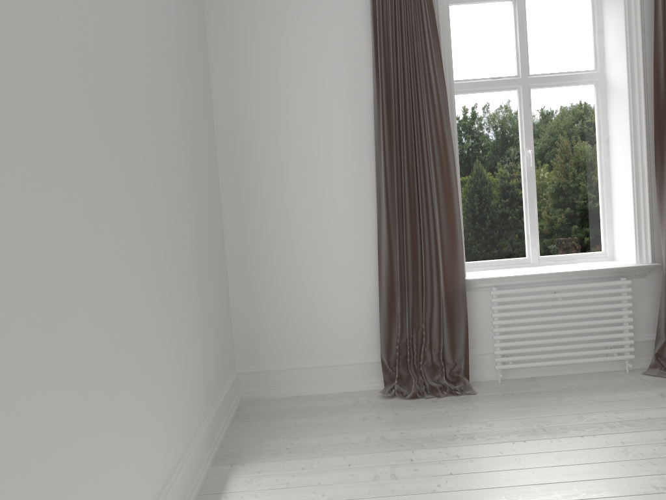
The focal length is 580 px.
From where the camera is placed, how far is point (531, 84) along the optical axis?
3.97 meters

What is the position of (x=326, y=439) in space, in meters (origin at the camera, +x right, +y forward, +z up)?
(-0.03, 2.97, -0.97)

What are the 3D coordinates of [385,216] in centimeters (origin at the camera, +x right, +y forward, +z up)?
(32, 358, 21)

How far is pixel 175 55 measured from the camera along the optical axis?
2756 mm

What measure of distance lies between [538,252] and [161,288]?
278 cm

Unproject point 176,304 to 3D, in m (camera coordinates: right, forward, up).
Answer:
(-0.66, 2.44, -0.23)

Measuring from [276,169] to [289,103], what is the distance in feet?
1.40

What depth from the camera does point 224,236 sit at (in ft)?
12.1

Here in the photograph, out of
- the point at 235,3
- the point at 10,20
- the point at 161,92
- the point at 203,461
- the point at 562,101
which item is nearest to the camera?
the point at 10,20

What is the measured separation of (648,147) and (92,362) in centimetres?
354

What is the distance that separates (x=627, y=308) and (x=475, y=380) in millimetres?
1060

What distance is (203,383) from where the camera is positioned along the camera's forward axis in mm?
2809

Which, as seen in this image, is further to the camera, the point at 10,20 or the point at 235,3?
the point at 235,3

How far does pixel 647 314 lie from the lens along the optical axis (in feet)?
12.3

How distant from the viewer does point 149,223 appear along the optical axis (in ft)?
7.08

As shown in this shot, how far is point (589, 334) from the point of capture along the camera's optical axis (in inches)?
148

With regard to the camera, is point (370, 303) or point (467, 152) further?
point (467, 152)

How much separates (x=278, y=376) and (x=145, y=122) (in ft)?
6.73

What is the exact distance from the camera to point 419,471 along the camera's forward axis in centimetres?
252

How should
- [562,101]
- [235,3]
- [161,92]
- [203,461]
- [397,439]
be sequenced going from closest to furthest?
1. [161,92]
2. [203,461]
3. [397,439]
4. [235,3]
5. [562,101]

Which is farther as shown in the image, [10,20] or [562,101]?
[562,101]

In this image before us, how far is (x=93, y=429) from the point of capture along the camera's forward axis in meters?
1.53

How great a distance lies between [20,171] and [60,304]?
0.33m
